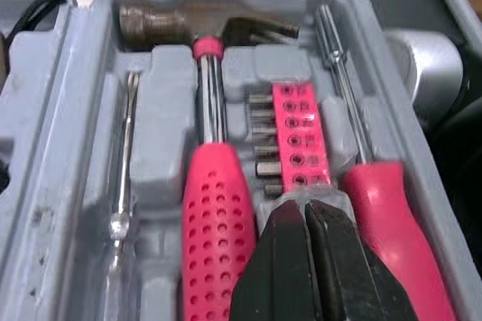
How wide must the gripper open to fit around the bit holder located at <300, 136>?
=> Approximately 1.6 centimeters
